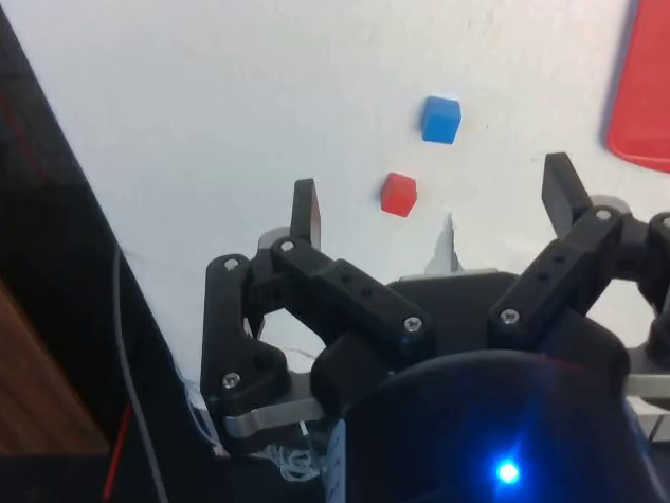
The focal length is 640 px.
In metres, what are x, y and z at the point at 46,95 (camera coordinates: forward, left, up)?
(0.608, 0.269, 0.145)

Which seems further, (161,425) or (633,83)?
(161,425)

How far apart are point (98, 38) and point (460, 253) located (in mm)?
431

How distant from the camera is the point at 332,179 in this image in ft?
2.195

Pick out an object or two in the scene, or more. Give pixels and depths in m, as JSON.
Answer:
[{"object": "small red cube", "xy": [398, 194], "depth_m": 0.639}, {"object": "smaller blue cube", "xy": [441, 118], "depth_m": 0.579}, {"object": "red tray", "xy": [648, 92], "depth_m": 0.575}]

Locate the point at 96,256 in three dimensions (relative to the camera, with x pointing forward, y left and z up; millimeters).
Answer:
(1725, 633, -14)

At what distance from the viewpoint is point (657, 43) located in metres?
0.542

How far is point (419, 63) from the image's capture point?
0.573 m

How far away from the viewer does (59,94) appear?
0.609 meters

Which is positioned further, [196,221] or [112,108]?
[196,221]

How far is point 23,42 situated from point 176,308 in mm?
369

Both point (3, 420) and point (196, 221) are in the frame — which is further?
point (3, 420)

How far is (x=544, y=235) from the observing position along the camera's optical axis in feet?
2.337

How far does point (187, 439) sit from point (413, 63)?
94.8 cm

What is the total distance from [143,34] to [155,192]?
17.8 cm

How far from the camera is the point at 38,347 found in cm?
100.1

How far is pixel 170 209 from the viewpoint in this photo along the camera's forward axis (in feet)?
2.315

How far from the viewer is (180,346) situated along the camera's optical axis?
0.886 m
